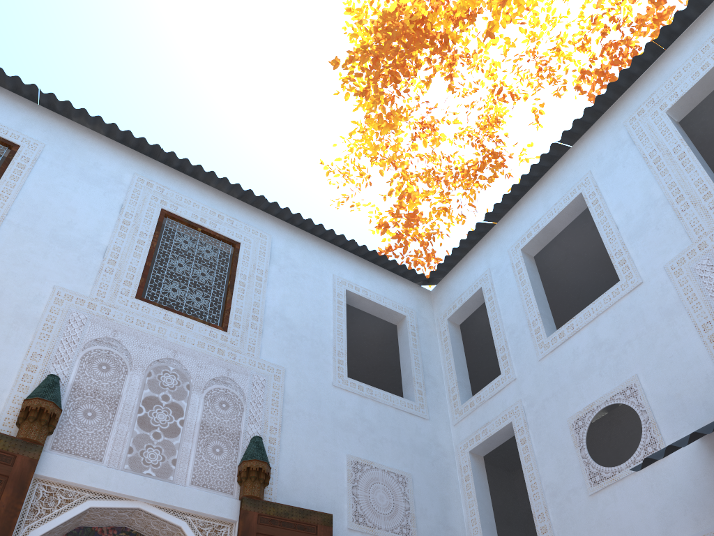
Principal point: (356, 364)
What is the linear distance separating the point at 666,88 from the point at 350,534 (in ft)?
12.1

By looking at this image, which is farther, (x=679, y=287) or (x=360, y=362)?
(x=360, y=362)

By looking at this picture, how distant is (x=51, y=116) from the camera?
4531mm

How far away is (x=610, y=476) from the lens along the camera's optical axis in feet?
11.6

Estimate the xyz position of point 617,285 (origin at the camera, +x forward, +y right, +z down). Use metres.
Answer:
(3.99, 1.70, -0.51)

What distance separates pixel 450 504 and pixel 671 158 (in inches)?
109

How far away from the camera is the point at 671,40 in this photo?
172 inches

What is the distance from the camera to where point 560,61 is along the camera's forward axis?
1098cm

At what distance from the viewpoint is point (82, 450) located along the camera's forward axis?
324cm

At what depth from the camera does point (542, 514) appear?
12.8 ft

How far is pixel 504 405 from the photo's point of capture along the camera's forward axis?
15.0 feet

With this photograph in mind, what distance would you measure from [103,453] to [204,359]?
38.1 inches

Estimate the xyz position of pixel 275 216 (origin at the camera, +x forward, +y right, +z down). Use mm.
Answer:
(5479, -729, -1325)

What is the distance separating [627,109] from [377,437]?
119 inches

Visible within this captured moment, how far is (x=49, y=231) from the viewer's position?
3.93m

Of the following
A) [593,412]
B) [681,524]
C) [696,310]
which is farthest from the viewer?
[593,412]

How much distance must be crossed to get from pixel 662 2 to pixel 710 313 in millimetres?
5574

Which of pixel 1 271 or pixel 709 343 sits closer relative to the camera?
pixel 709 343

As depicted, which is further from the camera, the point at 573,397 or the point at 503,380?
the point at 503,380

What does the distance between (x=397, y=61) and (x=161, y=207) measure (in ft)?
23.4

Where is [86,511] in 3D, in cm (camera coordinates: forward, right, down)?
(312, -139, 75)

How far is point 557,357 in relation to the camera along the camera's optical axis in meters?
4.25

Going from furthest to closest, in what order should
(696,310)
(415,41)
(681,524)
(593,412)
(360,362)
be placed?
(415,41)
(360,362)
(593,412)
(696,310)
(681,524)
